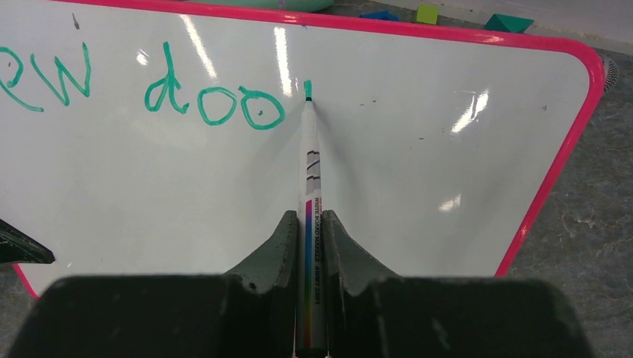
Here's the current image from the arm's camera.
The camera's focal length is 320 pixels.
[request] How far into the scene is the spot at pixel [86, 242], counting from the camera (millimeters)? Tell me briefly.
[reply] Roughly 273 mm.
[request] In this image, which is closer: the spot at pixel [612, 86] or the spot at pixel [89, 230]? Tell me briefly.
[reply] The spot at pixel [89, 230].
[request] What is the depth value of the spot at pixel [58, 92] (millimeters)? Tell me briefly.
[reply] It's 203 mm away.
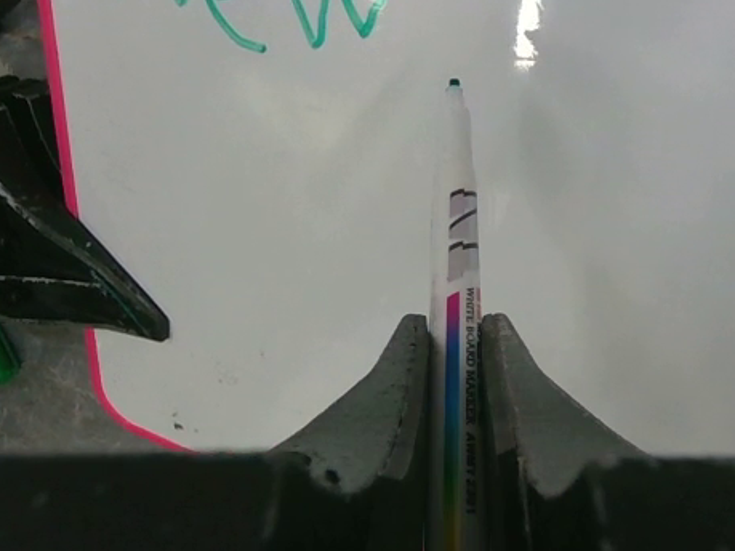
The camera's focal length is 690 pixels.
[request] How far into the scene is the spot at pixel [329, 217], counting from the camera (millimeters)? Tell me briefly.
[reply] Roughly 268 mm.
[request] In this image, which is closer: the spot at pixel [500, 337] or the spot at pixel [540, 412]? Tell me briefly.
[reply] The spot at pixel [540, 412].
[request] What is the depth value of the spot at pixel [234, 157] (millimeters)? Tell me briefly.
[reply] It's 276 mm away.
